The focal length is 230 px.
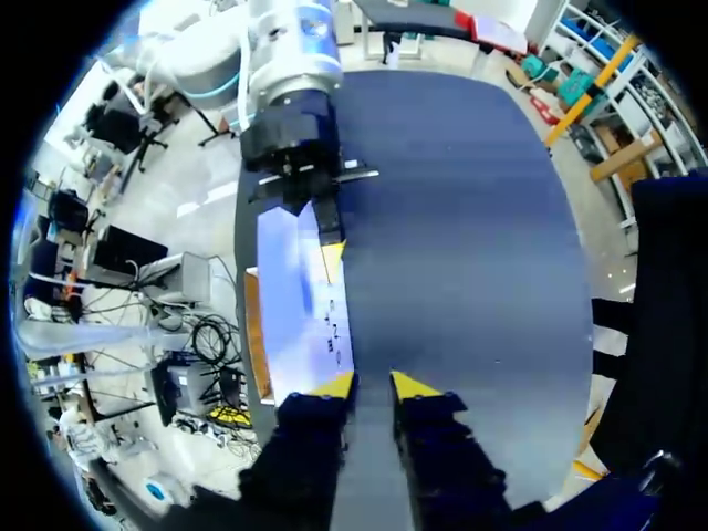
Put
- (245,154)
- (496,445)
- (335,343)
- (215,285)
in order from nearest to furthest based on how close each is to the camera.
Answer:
(245,154), (335,343), (496,445), (215,285)

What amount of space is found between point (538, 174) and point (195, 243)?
1.679 meters

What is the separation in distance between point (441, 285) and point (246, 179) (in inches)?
16.03

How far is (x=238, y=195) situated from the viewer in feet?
1.206

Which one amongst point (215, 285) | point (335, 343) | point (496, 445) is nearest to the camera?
point (335, 343)

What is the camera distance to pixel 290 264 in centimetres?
15.3

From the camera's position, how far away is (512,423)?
30.6 centimetres

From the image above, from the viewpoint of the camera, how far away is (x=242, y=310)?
0.339 m

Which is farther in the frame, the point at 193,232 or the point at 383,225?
the point at 193,232

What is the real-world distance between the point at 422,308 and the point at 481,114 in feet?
1.573

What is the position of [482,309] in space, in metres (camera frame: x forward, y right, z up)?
(0.334, 0.178, -0.040)

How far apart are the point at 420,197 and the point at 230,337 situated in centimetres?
105.7

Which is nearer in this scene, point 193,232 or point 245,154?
point 245,154

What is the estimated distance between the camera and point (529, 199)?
1.186 feet

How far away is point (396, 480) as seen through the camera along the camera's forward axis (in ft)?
0.973

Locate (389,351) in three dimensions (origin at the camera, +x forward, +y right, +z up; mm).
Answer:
(328, 29, -98)

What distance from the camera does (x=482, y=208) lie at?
1.172 feet

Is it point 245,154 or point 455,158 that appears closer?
point 245,154

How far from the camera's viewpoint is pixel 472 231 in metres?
0.351

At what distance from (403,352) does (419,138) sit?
1.270ft

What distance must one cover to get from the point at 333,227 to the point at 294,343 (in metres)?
0.116

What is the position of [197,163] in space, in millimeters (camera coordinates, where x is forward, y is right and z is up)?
(1258, -1360, 951)

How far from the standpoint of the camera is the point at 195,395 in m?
0.754
